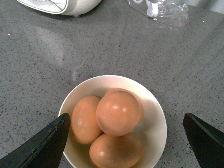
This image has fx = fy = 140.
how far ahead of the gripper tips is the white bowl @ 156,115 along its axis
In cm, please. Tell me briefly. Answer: 4.9 cm or so.
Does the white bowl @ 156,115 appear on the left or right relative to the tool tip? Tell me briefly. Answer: Right, as far as I can tell.
